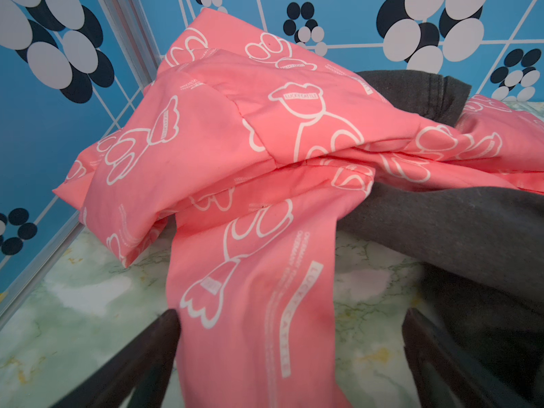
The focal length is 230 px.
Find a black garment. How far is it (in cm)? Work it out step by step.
Position in the image: (514, 240)
Endpoints: (470, 279), (509, 189)
Size in the image = √((509 - 470)² + (279 - 189)²) = 98 px
Real size ≈ 5.1 cm
Depth = focal length · real size / size in the image = 230 · 5.1 / 98 = 12.0 cm
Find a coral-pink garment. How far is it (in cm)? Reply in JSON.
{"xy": [258, 142], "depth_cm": 12.0}
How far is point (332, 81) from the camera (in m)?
0.147
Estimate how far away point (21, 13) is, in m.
0.241
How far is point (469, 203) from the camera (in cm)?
12.1
